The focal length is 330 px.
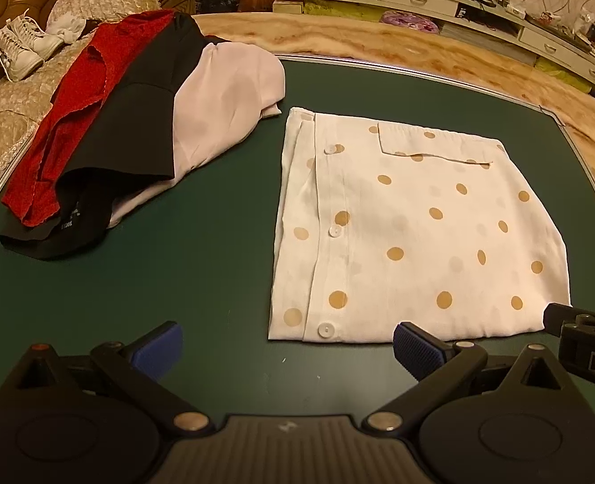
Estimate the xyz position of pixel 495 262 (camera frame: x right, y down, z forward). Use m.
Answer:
(0.171, 0.017, 0.247)

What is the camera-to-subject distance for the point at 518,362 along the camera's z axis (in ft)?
0.245

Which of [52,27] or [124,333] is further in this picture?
[52,27]

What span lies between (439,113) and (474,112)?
2.72 inches

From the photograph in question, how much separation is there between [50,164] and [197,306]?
20.7 centimetres

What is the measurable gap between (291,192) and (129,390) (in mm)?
240

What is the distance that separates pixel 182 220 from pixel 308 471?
10.40 inches

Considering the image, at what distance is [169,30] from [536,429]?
1.403 ft

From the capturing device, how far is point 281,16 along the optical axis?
59.3cm

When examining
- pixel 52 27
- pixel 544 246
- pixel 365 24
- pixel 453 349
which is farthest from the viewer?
pixel 52 27

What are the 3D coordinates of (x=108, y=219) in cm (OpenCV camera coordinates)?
(-17.2, -2.1, 26.6)

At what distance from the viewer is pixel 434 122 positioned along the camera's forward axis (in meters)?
0.373

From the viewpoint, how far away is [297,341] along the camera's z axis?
0.747 ft

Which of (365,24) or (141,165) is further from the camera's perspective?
(365,24)

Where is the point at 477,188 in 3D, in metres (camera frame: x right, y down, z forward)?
(0.178, -0.053, 0.289)

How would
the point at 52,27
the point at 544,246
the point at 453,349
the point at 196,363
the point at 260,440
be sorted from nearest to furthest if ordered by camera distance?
the point at 260,440 → the point at 453,349 → the point at 196,363 → the point at 544,246 → the point at 52,27

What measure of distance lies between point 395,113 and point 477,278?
0.781 ft

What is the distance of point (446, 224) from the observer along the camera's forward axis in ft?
0.841

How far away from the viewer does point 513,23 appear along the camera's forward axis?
51.50 inches

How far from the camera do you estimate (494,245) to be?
0.255 m

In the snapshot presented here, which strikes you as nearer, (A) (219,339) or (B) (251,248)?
(A) (219,339)

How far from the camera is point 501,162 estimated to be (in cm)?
30.6

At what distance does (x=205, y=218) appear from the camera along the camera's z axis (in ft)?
0.929
